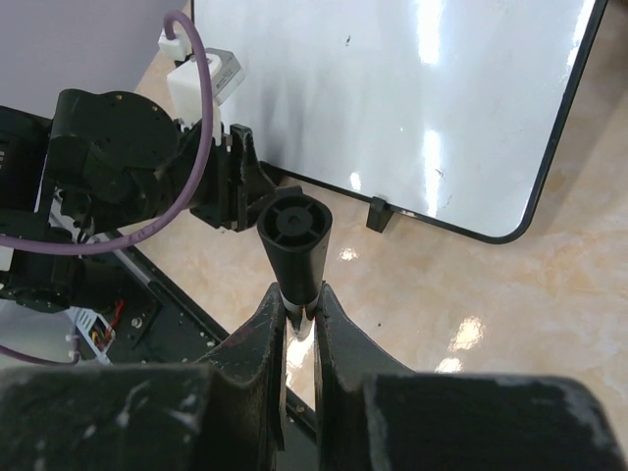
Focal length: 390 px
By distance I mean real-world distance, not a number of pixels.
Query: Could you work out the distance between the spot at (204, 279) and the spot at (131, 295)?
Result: 116 millimetres.
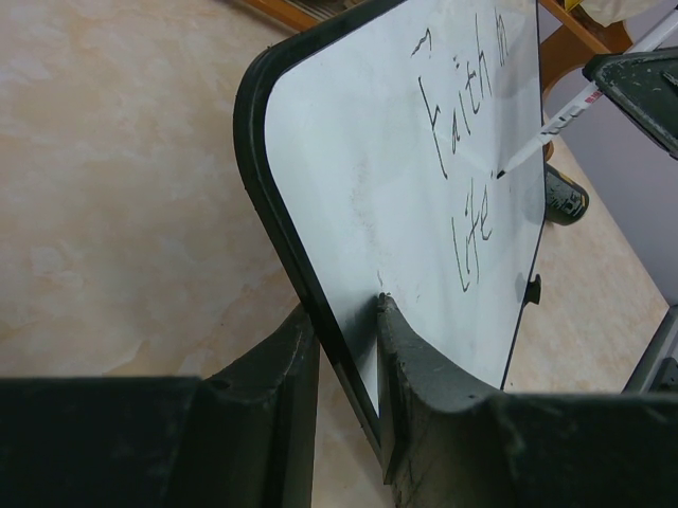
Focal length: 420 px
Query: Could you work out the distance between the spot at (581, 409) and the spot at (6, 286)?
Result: 250 millimetres.
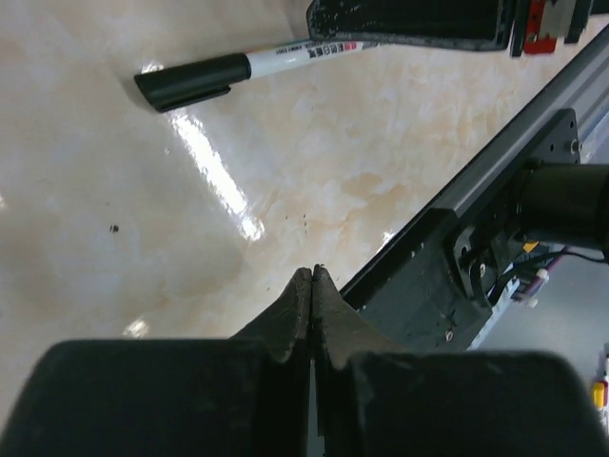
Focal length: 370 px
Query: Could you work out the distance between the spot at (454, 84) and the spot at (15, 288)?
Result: 254 millimetres.
